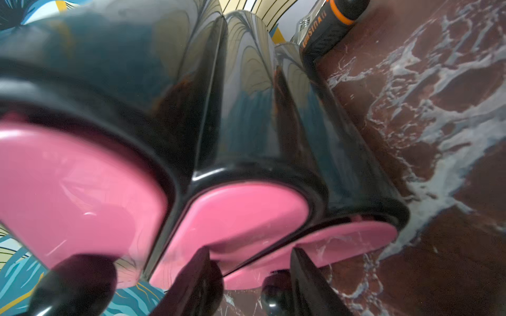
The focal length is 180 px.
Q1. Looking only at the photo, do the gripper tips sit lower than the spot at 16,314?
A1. No.

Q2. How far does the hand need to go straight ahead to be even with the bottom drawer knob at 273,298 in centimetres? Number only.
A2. 0.5

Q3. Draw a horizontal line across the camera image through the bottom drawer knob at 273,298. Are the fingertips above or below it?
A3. Above.

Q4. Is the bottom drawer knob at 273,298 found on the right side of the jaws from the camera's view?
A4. Yes.

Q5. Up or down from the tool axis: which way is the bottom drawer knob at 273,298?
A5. down

